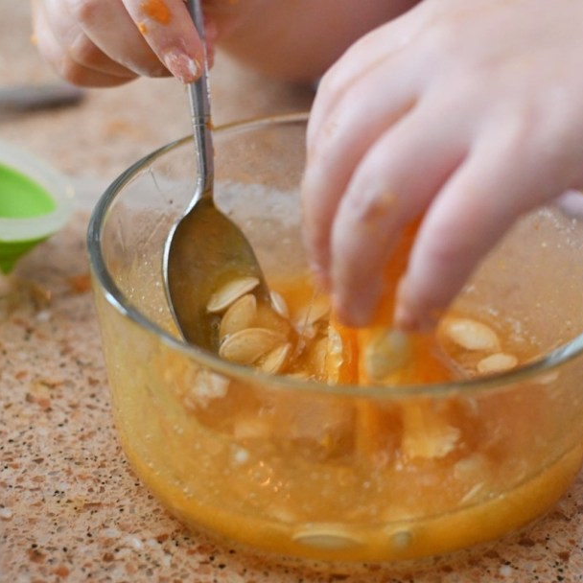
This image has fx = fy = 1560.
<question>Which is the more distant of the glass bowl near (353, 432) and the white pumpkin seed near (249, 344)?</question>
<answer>white pumpkin seed</answer>
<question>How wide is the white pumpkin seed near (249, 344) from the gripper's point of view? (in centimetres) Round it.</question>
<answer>1</answer>
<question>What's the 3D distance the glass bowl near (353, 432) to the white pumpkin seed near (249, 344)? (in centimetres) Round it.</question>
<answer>8</answer>
